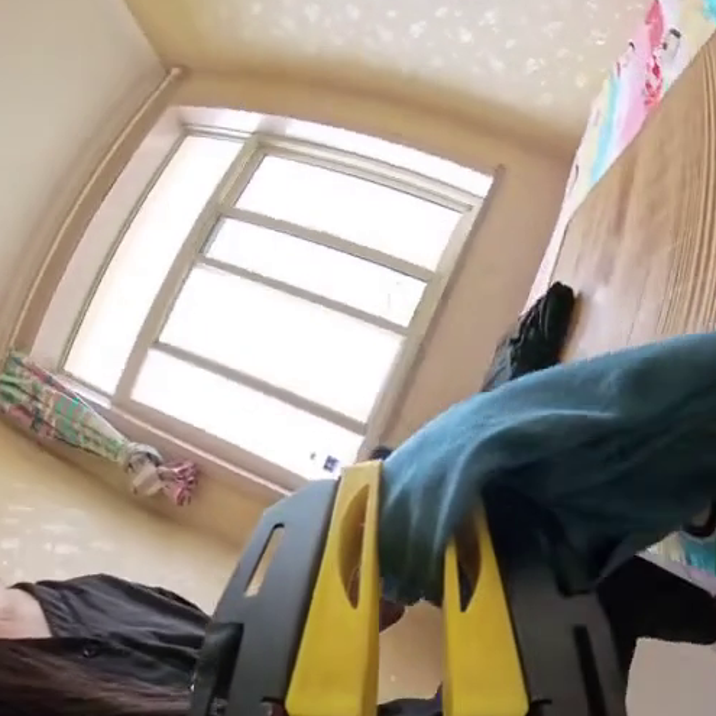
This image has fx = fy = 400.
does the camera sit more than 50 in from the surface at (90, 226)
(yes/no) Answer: yes
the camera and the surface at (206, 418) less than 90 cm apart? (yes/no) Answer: no
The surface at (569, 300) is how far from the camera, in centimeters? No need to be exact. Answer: 74 cm
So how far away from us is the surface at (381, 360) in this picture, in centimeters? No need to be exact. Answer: 177 cm
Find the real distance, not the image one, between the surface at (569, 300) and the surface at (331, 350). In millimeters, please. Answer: 1214 mm
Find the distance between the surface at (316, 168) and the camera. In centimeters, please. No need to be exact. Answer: 214 cm
